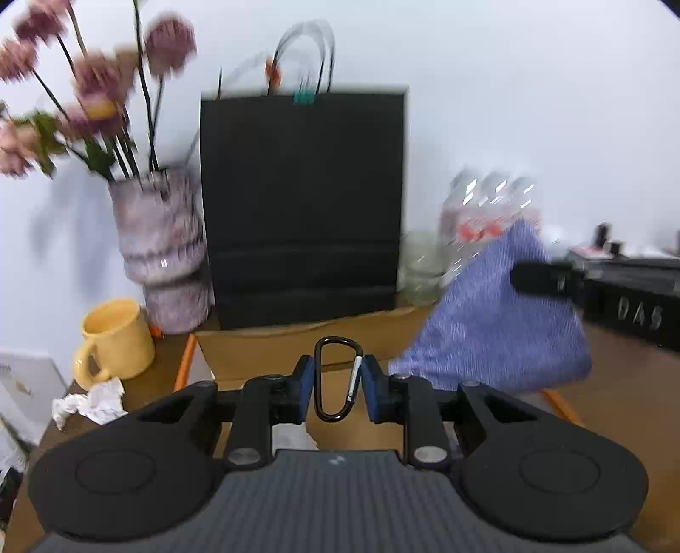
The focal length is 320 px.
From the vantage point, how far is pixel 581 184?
0.52 m

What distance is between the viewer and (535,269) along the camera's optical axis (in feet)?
0.46

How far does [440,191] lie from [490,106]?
7.32 inches

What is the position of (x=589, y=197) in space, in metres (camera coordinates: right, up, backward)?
(0.576, 0.202, -0.540)

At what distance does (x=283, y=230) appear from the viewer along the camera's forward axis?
0.39 meters

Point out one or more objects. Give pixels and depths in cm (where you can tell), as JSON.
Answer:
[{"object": "black paper bag", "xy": [302, 204], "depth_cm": 37.9}, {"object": "flower vase", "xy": [160, 251], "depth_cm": 36.7}, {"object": "black carabiner", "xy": [337, 379], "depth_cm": 36.5}, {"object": "yellow mug", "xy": [117, 338], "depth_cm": 32.2}, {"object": "open cardboard box", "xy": [272, 347], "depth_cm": 35.0}, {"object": "pouch", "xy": [493, 323]}]

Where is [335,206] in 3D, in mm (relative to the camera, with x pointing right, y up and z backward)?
(-4, 97, -385)

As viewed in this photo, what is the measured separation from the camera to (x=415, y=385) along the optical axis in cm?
9.5

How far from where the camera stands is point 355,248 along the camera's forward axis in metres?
0.41

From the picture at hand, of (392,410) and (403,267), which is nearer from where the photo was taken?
(392,410)

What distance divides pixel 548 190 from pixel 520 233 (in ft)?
1.71

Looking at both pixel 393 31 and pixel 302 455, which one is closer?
pixel 302 455

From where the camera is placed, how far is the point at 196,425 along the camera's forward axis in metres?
0.07

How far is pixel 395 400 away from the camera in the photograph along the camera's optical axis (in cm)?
9.5

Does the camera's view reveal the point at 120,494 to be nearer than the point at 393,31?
Yes

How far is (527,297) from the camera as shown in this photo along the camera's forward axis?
149 mm

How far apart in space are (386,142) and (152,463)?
0.38 m

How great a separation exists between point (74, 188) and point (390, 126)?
55.2cm
